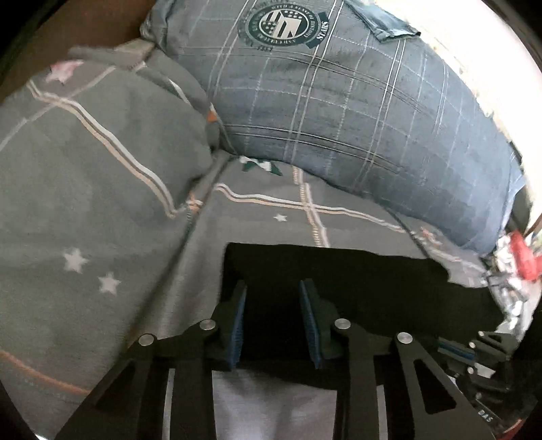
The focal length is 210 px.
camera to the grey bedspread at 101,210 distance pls roughly 0.123 metres
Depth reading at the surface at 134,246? roughly 0.141 metres
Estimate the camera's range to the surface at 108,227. roughly 0.125 metres
